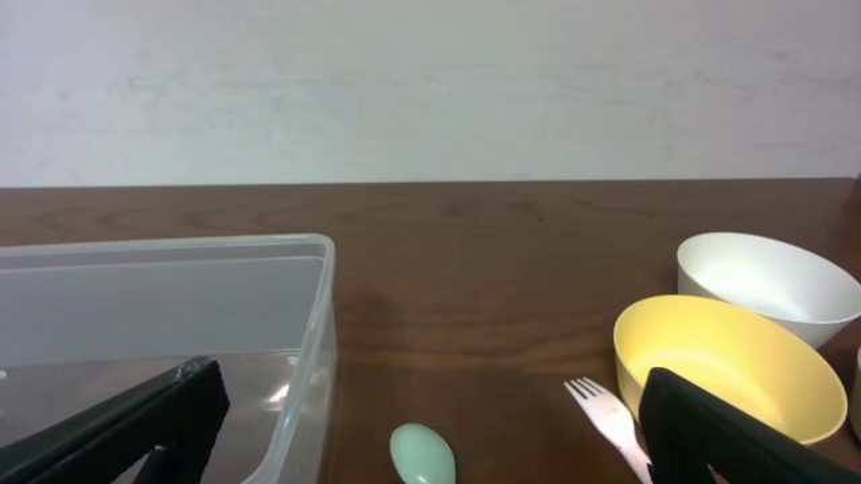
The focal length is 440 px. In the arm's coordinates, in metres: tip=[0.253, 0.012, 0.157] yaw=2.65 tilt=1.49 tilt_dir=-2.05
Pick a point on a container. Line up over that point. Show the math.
Container: at (117, 308)
Spot straight below the gripper: below the image
Gap right in the image ≈ -0.239 m
Gap up in the image ≈ 0.185 m
Image right, in the arm's axes = (cos(yaw), sin(yaw)) = (cos(2.65), sin(2.65)) = (-0.882, 0.472)
Image up, in the arm's axes = (-sin(yaw), cos(yaw)) = (-0.472, -0.882)
Move = gap right × image right + gap up × image up = -0.239 × (-0.882, 0.472) + 0.185 × (-0.472, -0.882) = (0.123, -0.276) m
Goal = tip + move = (0.253, 0.012) + (0.123, -0.276) = (0.376, -0.264) m
Length of the move = √(0.123² + (-0.276)²) = 0.302 m
Lined up before moving (within 0.02 m)? 0.302 ≥ 0.02, so no
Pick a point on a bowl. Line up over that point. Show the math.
Bowl: at (692, 335)
Spot straight below the gripper: below the image
Gap right in the image ≈ 0.180 m
Gap up in the image ≈ 0.180 m
Image right, in the arm's axes = (cos(yaw), sin(yaw)) = (cos(2.65), sin(2.65)) = (-0.882, 0.472)
Image up, in the arm's axes = (-sin(yaw), cos(yaw)) = (-0.472, -0.882)
Move = gap right × image right + gap up × image up = 0.180 × (-0.882, 0.472) + 0.180 × (-0.472, -0.882) = (-0.244, -0.074) m
Goal = tip + move = (0.253, 0.012) + (-0.244, -0.074) = (0.009, -0.062) m
Length of the move = √((-0.244)² + (-0.074)²) = 0.255 m
Lined up before moving (within 0.02 m)? 0.255 ≥ 0.02, so no
